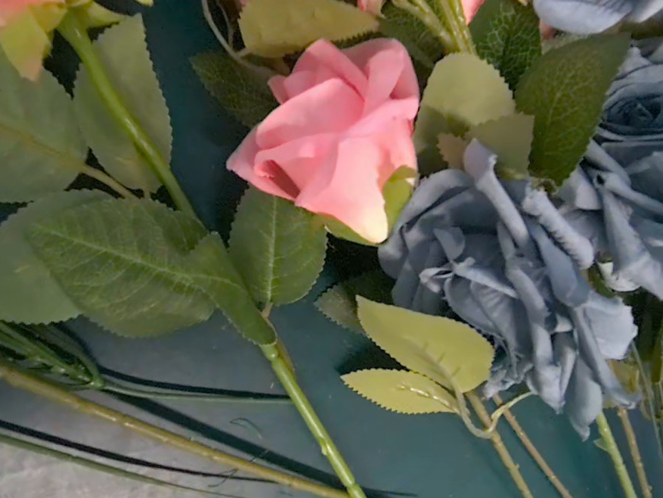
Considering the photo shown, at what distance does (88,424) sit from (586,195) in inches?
6.69

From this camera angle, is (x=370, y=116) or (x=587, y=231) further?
(x=587, y=231)

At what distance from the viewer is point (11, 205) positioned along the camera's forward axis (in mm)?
143

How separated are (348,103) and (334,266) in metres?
0.073

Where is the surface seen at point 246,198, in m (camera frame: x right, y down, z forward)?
(-0.029, -0.015, 0.165)

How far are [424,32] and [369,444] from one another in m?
0.151

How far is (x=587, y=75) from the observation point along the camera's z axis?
147 millimetres

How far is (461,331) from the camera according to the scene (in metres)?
0.166

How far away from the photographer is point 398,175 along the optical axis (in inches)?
5.67

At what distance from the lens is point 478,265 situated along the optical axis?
15.3 cm

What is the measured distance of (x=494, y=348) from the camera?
0.180m

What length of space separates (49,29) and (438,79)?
0.109 m

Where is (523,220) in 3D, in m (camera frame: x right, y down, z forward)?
(0.052, -0.007, 0.147)

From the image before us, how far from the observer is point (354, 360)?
212 mm

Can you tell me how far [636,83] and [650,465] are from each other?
0.240m

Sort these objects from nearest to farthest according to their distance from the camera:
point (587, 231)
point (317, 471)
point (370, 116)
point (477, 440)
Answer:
point (370, 116)
point (587, 231)
point (317, 471)
point (477, 440)

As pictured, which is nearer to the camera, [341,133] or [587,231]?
[341,133]

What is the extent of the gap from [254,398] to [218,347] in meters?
0.023

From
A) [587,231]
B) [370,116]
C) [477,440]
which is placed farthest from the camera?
[477,440]

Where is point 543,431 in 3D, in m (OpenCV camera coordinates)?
(0.106, 0.086, 0.274)

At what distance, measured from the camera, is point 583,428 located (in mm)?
174

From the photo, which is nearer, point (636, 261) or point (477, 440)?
point (636, 261)

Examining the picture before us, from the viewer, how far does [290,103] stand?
14.1 cm
